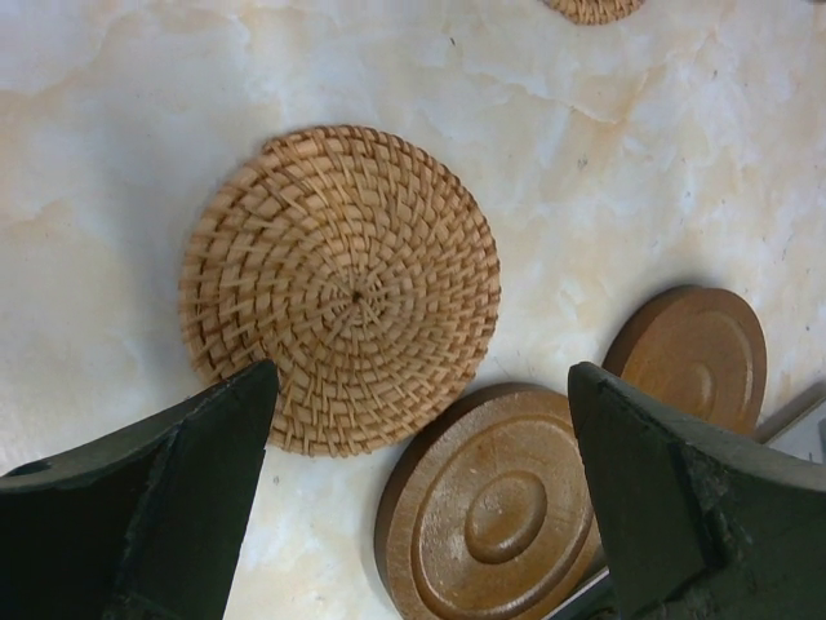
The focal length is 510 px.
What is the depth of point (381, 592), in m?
0.19
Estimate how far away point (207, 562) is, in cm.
10.3
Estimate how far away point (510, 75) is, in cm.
17.9
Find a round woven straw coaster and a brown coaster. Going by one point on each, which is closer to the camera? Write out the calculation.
Round woven straw coaster: pixel (342, 261), depth ≈ 15.9 cm
Brown coaster: pixel (485, 526), depth ≈ 20.1 cm
Comparison: 15.9 < 20.1
Closer to the camera: round woven straw coaster
